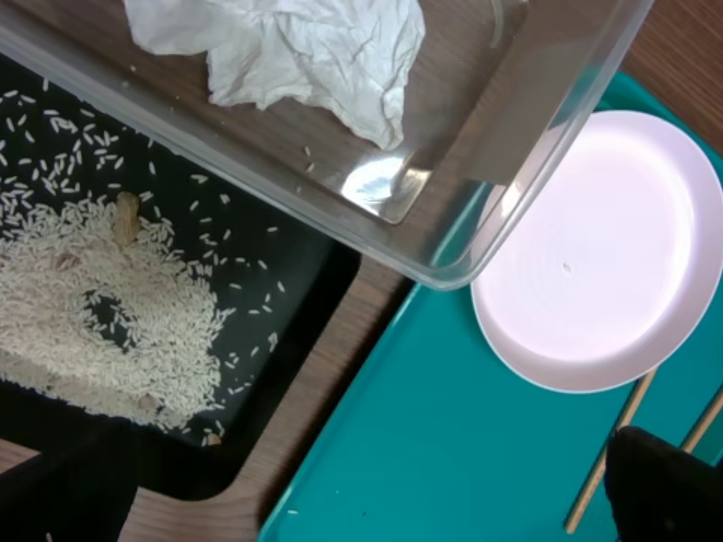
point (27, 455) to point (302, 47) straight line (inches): 11
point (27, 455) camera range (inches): 12
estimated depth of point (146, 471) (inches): 12
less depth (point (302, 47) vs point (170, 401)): point (302, 47)
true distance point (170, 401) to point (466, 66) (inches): 11
